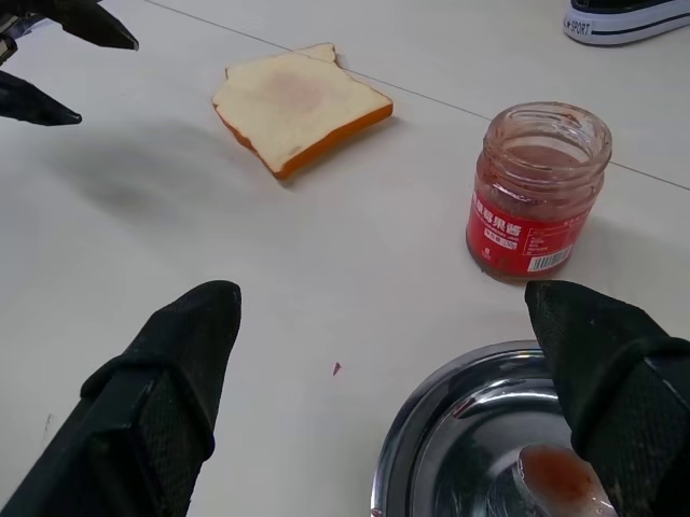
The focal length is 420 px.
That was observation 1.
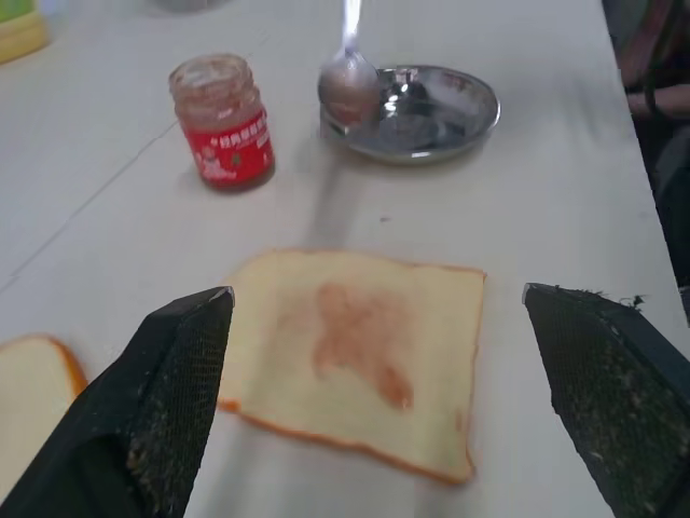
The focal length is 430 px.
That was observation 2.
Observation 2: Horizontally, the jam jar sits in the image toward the left.
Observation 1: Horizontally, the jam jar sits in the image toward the right.
